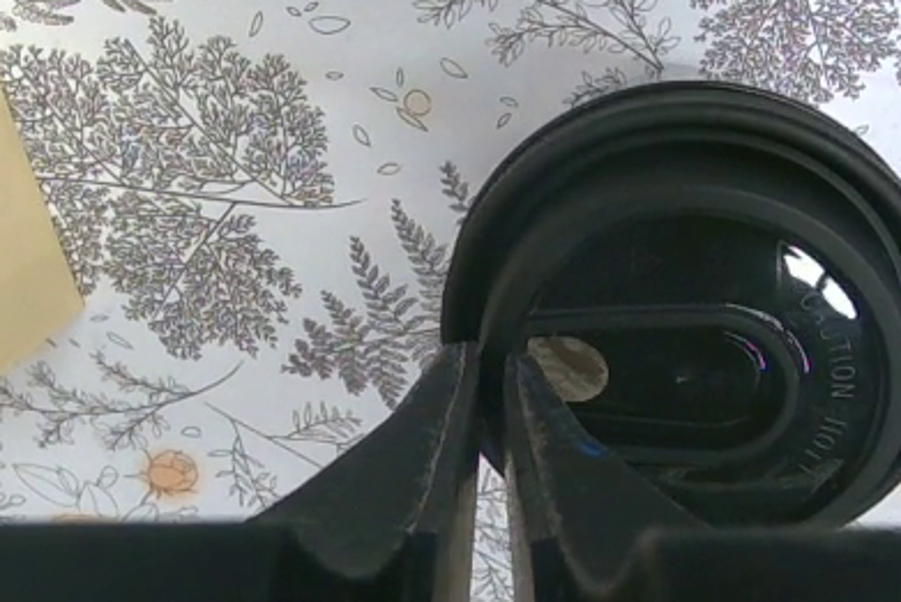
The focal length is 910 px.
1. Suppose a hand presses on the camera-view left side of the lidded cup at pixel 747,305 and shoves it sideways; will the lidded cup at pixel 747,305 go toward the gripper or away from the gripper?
away from the gripper
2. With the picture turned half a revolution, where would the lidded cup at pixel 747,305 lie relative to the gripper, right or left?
left
